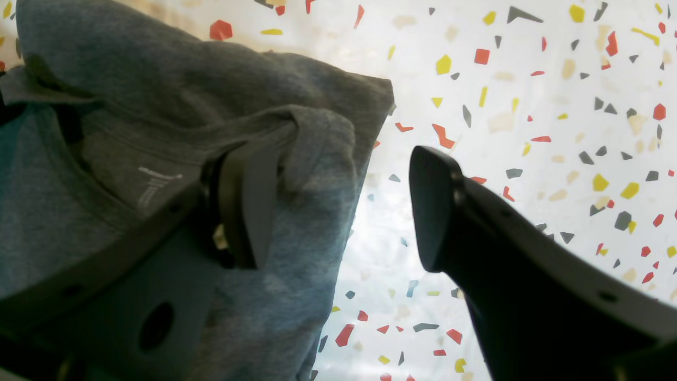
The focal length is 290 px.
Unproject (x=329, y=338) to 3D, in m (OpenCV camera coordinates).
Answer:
(-0.008, 0.114, 0.224)

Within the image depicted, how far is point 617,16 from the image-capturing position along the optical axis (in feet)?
0.608

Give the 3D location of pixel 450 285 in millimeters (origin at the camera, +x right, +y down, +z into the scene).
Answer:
(84, 71, 218)

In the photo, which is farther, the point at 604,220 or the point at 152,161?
the point at 604,220

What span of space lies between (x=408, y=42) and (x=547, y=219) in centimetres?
15.9

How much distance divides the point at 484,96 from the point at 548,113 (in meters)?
0.047

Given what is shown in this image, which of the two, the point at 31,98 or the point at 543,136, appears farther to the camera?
the point at 543,136

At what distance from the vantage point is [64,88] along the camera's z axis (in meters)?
0.148

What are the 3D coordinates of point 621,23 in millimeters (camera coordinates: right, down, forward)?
(185, -110, 186)

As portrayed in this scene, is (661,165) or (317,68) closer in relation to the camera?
(317,68)

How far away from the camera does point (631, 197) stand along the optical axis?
8.20 inches

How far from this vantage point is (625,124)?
0.199 metres

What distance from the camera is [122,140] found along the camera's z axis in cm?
15.5

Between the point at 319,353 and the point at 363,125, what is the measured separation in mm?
178

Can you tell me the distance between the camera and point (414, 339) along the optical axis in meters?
0.225

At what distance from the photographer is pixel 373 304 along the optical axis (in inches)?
8.63

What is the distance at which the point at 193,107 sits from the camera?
149 millimetres

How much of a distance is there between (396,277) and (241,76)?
0.551 feet

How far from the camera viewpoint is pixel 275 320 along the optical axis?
18.2 cm

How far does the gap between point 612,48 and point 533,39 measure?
5.5 centimetres

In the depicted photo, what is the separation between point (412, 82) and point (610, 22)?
135 millimetres
